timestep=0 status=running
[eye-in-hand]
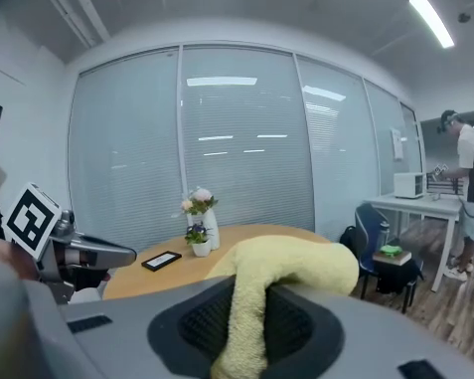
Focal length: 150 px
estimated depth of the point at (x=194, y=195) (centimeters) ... 67.4
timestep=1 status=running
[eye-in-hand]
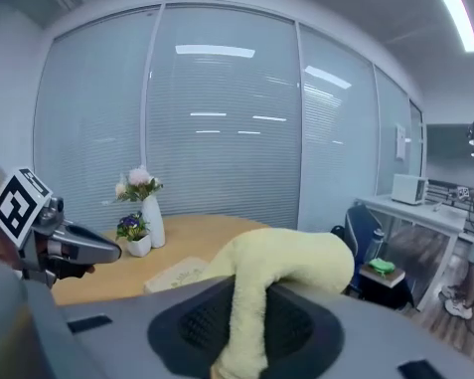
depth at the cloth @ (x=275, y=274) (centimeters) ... 8.4
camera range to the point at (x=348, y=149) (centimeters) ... 118.7
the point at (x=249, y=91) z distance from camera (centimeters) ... 94.4
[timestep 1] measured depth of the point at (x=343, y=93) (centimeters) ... 109.2
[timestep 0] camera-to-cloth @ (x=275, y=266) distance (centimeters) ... 8.5
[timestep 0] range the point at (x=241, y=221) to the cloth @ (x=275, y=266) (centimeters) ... 110.6
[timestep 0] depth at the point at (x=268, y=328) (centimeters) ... 7.8
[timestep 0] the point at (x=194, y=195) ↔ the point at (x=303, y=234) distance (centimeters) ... 60.8
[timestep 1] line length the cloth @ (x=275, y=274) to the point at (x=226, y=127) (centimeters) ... 98.6
